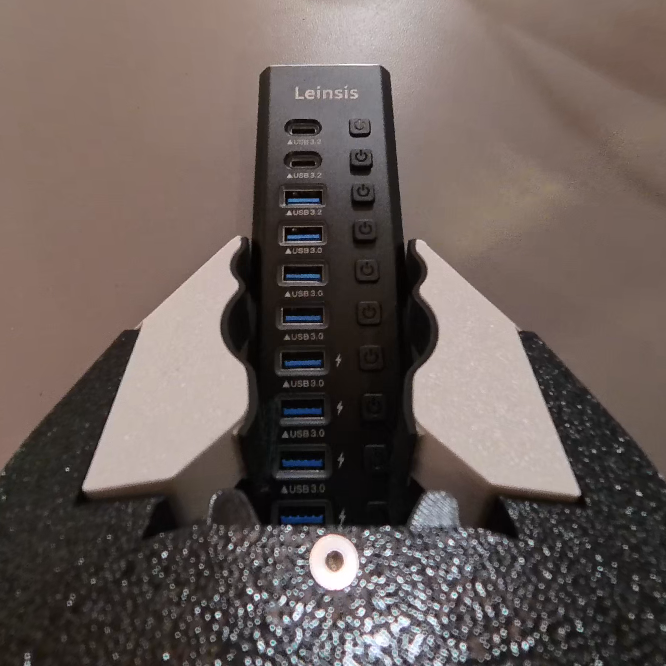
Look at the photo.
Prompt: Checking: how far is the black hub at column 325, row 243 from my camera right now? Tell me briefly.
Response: Close to 12.7 cm.

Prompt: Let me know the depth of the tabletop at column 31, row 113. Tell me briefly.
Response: Roughly 16.0 cm from the viewpoint.

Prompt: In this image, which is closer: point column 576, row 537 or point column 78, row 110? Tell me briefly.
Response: Point column 576, row 537 sits closer.

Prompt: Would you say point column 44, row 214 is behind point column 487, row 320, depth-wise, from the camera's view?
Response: Yes

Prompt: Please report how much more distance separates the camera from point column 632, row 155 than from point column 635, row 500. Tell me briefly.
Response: It's 9.6 cm deeper.

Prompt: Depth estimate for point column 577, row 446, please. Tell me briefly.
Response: Approximately 7.1 cm.

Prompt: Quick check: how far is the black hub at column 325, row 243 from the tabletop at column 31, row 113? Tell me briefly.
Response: It's about 14.7 cm.

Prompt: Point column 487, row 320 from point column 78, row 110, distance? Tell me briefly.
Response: roughly 18.5 cm

